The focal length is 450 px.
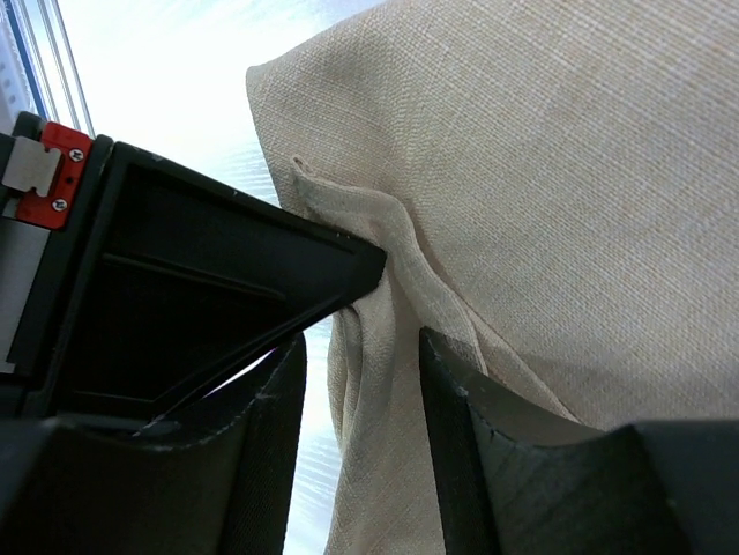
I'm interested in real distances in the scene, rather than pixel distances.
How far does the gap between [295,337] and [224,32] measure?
0.124 meters

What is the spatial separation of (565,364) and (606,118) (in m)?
0.064

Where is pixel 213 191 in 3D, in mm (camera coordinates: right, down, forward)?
(-36, -20, 104)

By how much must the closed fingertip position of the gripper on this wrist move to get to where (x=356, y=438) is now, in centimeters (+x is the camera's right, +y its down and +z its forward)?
(-0.2, 3.3, 0.2)

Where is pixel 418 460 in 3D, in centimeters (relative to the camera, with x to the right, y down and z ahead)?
(1.8, 6.3, 15.7)

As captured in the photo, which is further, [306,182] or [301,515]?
[301,515]

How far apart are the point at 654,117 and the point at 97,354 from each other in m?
0.131

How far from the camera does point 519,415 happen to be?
0.272 ft

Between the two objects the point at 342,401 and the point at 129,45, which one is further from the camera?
the point at 129,45

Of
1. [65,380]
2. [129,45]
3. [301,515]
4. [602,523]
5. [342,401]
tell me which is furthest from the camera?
[301,515]

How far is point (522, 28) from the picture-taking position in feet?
0.349

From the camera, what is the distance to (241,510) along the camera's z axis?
7.6 cm

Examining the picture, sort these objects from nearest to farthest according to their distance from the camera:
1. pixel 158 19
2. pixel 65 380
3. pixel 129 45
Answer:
pixel 65 380 < pixel 158 19 < pixel 129 45

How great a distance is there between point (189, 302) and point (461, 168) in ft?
0.261

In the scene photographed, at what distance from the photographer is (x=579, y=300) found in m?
0.116

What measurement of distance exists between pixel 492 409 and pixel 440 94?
0.274 feet

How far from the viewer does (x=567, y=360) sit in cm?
12.2

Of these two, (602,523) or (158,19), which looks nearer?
(602,523)

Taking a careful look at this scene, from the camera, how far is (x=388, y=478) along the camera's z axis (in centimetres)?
16.0

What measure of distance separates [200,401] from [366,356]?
0.061 metres

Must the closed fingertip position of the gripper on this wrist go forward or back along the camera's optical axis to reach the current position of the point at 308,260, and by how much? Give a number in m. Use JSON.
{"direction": "back", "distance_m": 0.021}

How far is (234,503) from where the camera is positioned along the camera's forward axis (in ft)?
0.237

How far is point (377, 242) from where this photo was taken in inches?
5.58

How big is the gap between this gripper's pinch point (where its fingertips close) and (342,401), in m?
0.027

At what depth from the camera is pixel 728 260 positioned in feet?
0.305

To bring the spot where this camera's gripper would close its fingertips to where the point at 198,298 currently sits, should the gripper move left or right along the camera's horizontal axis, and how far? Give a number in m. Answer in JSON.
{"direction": "left", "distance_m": 0.039}

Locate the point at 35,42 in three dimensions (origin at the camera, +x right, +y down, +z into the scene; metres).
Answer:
(-0.209, -0.148, 0.281)
